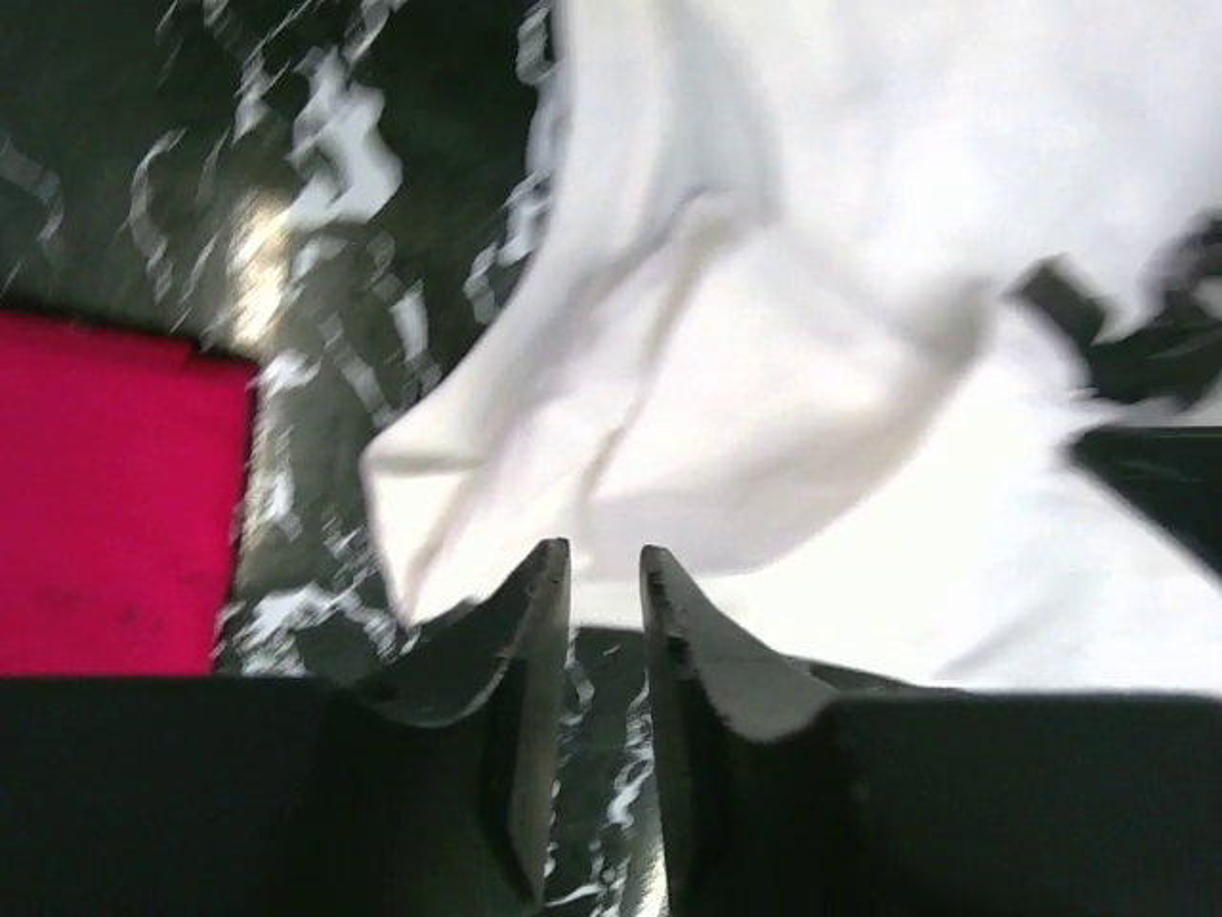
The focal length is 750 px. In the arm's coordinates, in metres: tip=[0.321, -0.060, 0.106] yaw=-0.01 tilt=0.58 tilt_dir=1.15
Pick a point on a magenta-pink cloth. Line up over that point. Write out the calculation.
Magenta-pink cloth: pixel (125, 428)
Where the gripper would land: (539, 444)
Gap right in the image: about -0.108 m
Gap up in the image: about 0.011 m
Image right, in the arm's axes = (cos(yaw), sin(yaw)) = (cos(-0.01), sin(-0.01)) = (1.000, -0.010)
Image up, in the arm's axes = (-sin(yaw), cos(yaw)) = (0.010, 1.000)
Move = gap right * image right + gap up * image up = -0.108 * (1.000, -0.010) + 0.011 * (0.010, 1.000) = (-0.108, 0.012) m
Target = tip + move = (0.321, -0.060) + (-0.108, 0.012) = (0.213, -0.048) m
Length of the move = sqrt((-0.108)^2 + 0.012^2) = 0.109 m
Lined up before moving (within 0.02 m)? 0.109 >= 0.02, so no
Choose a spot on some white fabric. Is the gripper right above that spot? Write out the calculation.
White fabric: pixel (757, 363)
Where the gripper would land: (539, 444)
Gap right in the image: about 0.069 m
Gap up in the image: about 0.021 m
Image right, in the arm's axes = (cos(yaw), sin(yaw)) = (cos(-0.01), sin(-0.01)) = (1.000, -0.010)
Image up, in the arm's axes = (-sin(yaw), cos(yaw)) = (0.010, 1.000)
Move = gap right * image right + gap up * image up = 0.069 * (1.000, -0.010) + 0.021 * (0.010, 1.000) = (0.069, 0.020) m
Target = tip + move = (0.321, -0.060) + (0.069, 0.020) = (0.390, -0.040) m
Length of the move = sqrt(0.069^2 + 0.020^2) = 0.072 m
Lined up (within 0.02 m)? 0.072 >= 0.02, so no
